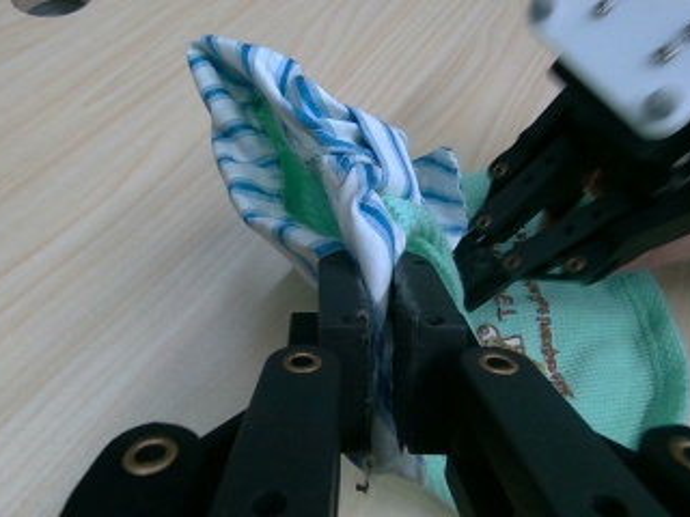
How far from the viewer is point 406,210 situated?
11.2 cm

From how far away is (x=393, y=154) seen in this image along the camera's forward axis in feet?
0.38

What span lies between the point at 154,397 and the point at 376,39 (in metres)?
0.27

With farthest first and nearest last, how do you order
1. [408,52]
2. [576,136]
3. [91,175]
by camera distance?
[408,52] → [91,175] → [576,136]

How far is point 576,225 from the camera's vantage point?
172mm

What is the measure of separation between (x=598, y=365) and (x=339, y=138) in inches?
7.27

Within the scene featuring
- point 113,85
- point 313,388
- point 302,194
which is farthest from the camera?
point 113,85

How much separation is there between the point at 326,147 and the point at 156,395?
5.35 inches

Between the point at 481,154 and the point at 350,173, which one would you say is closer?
the point at 350,173

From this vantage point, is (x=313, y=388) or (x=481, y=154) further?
(x=481, y=154)

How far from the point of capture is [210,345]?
0.20 meters

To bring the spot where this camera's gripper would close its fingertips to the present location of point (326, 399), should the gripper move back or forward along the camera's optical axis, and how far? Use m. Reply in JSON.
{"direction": "back", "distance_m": 0.051}

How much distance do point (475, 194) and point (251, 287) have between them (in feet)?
0.44

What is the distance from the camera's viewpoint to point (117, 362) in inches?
7.51

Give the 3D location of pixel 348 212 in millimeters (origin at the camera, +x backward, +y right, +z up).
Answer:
(-97, 1, 10)

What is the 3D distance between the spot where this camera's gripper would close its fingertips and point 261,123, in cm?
5.3

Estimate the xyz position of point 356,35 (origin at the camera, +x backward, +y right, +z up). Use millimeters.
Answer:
(-325, 8, 155)

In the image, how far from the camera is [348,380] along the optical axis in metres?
0.08

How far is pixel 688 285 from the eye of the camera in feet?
0.84

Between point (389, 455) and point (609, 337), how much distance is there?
19.0cm

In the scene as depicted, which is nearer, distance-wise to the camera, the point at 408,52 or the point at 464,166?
the point at 464,166

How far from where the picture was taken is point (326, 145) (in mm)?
104

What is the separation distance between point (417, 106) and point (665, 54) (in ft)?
0.62

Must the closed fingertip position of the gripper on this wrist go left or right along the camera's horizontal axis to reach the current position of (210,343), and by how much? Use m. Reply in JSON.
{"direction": "left", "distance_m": 0.064}

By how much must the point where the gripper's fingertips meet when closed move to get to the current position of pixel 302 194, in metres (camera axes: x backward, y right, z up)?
(-0.009, -0.017, 0.024)

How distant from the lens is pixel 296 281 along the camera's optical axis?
0.729 feet

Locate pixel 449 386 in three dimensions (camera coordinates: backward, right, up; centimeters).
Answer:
(-7.7, 1.7, -2.1)
